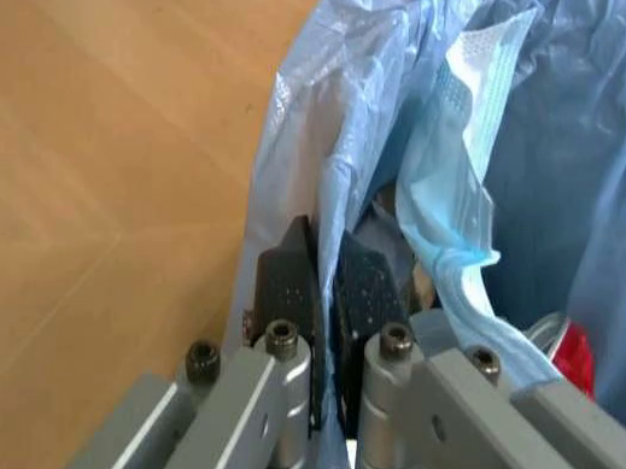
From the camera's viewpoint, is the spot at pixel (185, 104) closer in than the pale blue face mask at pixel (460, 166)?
no
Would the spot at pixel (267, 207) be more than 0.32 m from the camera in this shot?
no
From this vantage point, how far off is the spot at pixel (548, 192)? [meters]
about 0.218 m
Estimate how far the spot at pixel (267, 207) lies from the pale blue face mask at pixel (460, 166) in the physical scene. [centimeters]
about 8.3 cm
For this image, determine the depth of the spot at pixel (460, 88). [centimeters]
about 16.7 cm
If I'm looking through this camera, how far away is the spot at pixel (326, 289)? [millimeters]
about 109 mm
